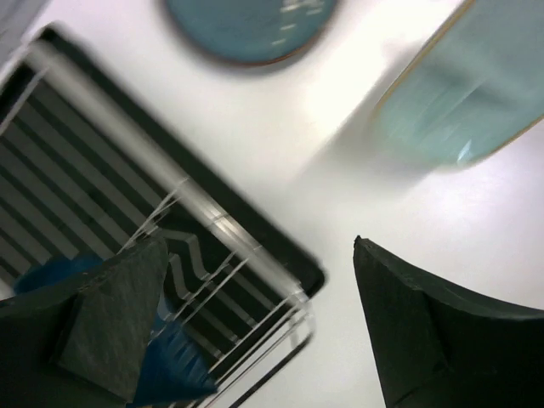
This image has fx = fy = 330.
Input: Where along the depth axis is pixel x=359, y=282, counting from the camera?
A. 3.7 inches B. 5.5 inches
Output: B
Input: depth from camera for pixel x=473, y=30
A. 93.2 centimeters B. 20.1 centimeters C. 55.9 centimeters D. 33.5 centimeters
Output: B
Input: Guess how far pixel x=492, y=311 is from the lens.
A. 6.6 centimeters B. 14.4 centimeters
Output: A
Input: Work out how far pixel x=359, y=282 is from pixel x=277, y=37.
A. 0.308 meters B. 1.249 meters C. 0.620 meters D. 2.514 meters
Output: A
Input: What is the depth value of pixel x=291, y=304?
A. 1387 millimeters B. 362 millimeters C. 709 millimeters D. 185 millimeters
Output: B
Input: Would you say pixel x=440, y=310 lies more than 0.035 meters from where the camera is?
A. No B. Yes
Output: B
